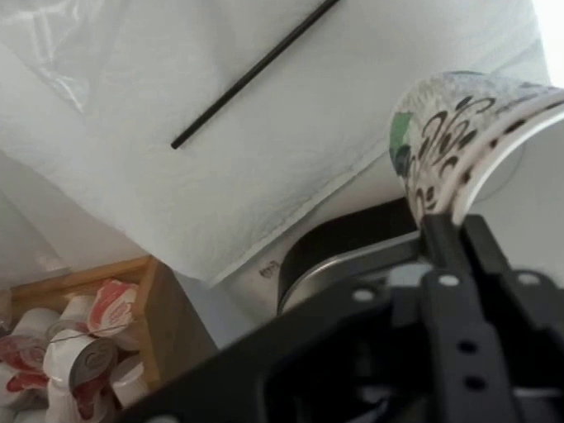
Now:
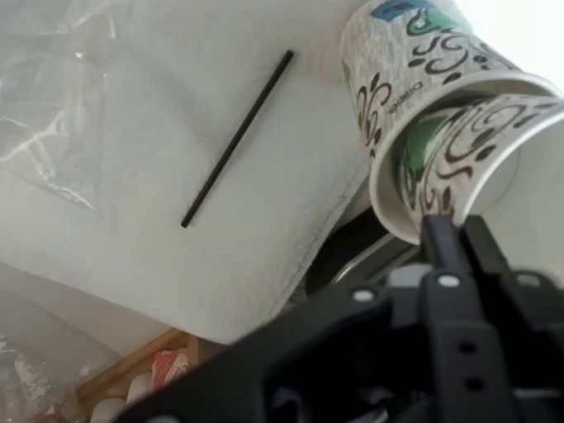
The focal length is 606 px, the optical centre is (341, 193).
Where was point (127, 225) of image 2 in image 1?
[117, 138]
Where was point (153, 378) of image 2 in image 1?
[94, 304]
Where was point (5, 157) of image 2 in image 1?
[2, 23]
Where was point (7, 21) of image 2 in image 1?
out of view
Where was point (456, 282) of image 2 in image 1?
on the gripper
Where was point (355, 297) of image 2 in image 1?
on the gripper
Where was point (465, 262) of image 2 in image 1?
on the gripper
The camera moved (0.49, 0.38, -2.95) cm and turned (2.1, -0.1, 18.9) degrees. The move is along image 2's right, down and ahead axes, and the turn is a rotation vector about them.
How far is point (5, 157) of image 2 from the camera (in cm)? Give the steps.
Same point in image 1: (2, 23)
Lens distortion: small
Without the rotation = (2, 23) rotated by (-2.1, 0.1, -18.9) degrees = (-27, 164)
Parallax in x = -27 - 5 = -32 px
Pixels from centre = -27 - 341 = -368 px
Depth = (focal length × move right - pixels from centre × move ahead) / parallax = (606 × 0.49 - (-368) × (-2.95)) / (-32) = (296.94 - 1085.6) / (-32) = -788.66 / (-32) = 24.6 cm
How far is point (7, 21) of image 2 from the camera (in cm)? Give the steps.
Same point in image 1: out of view, so can't triangulate
Depth ≈ 21.7 cm
